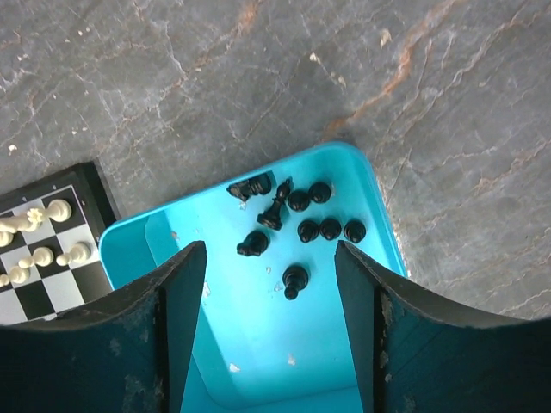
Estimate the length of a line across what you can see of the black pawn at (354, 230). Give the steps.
Real size ≈ 1.5 cm
Edges: (347, 223), (362, 238)
Apparent size = √((362 - 347)² + (238 - 223)²) = 21 px
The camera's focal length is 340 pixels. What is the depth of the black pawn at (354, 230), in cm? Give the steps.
Depth = focal length · real size / apparent size = 340 · 1.5 / 21 = 24.3 cm
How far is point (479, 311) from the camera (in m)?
0.074
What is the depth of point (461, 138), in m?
0.223
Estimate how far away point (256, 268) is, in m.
0.263
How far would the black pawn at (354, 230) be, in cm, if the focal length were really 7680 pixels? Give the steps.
Depth = focal length · real size / apparent size = 7680 · 1.5 / 21 = 548.6 cm
